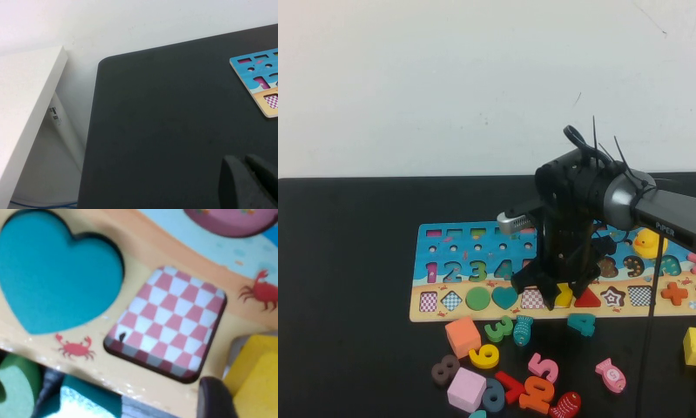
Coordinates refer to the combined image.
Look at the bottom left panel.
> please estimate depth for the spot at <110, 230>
11 centimeters
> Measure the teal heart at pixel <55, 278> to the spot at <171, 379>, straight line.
5 centimeters
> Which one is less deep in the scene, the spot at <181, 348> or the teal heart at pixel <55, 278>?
the teal heart at pixel <55, 278>
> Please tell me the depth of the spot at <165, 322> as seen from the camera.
12 centimeters
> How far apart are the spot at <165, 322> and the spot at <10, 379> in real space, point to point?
5 centimeters
